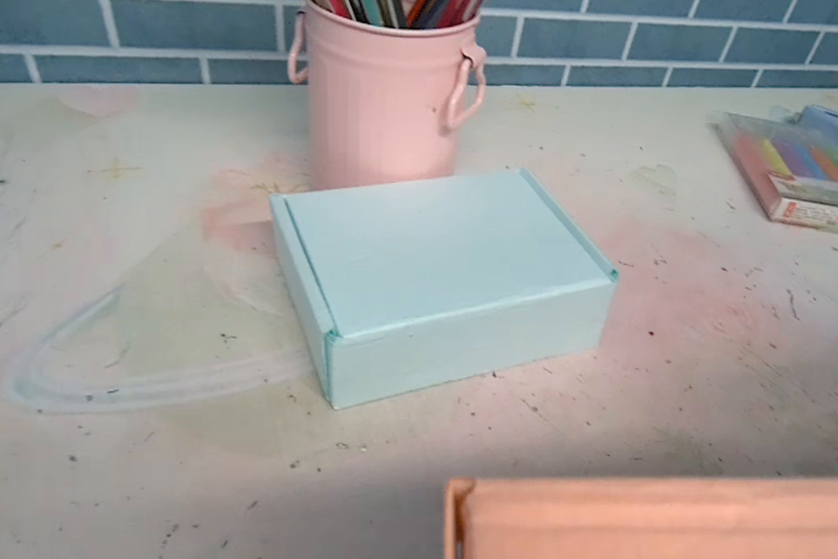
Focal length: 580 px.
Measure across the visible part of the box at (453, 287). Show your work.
Actual size ≈ 10.8 cm
Edge pixels: (428, 181), (475, 374)
Size in pixels = √((475 − 428)² + (374 − 181)²) = 199 px
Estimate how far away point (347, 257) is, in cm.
27.9
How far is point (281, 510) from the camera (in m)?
0.23
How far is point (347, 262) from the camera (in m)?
0.28
